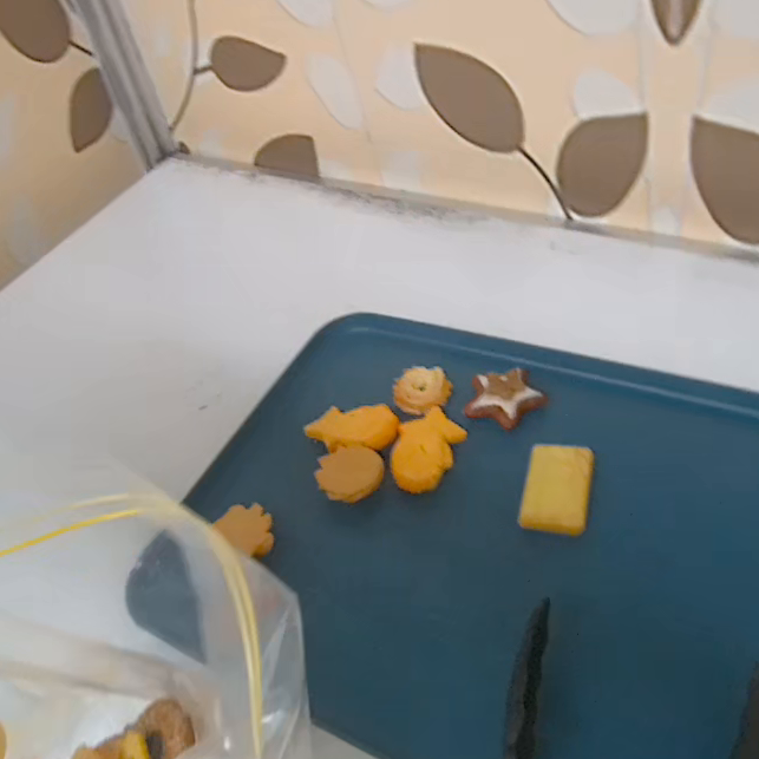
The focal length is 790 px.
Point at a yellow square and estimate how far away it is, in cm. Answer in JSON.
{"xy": [560, 477], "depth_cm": 45.1}
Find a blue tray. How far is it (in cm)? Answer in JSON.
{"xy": [732, 561], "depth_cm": 40.3}
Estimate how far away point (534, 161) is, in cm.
64.0
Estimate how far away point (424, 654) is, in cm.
40.7
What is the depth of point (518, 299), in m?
0.592
